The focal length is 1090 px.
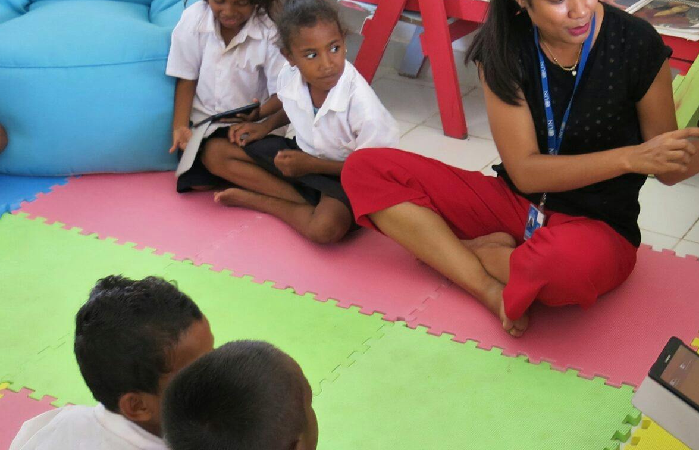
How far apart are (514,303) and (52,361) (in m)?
1.10

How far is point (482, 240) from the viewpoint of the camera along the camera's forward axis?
2.80 meters

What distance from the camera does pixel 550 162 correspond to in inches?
101

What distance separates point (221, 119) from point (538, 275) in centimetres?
124

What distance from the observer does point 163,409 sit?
1.41 metres

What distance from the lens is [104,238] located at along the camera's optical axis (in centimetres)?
315

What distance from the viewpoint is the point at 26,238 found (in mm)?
3182

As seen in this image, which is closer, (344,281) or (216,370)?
(216,370)

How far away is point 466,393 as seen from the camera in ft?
7.97

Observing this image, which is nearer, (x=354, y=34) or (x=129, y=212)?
(x=129, y=212)

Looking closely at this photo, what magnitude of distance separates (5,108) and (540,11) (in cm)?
178

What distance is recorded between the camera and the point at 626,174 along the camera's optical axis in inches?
102

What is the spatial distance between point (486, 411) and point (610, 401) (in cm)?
28

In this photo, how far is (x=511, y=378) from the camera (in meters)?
2.47

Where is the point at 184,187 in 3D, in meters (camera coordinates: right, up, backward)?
(-0.49, 0.11, -3.35)

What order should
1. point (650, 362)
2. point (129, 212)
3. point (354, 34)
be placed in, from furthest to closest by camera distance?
point (354, 34), point (129, 212), point (650, 362)

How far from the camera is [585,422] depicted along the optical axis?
2313mm

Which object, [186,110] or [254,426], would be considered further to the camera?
[186,110]

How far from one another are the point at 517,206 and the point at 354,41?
1756 millimetres

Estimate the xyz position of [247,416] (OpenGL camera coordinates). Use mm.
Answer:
(-125, -238, -1361)

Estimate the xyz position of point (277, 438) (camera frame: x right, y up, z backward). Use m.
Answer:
(-0.09, -0.27, -1.38)

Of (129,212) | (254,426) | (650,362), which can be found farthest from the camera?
(129,212)

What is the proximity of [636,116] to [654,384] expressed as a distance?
0.85 meters
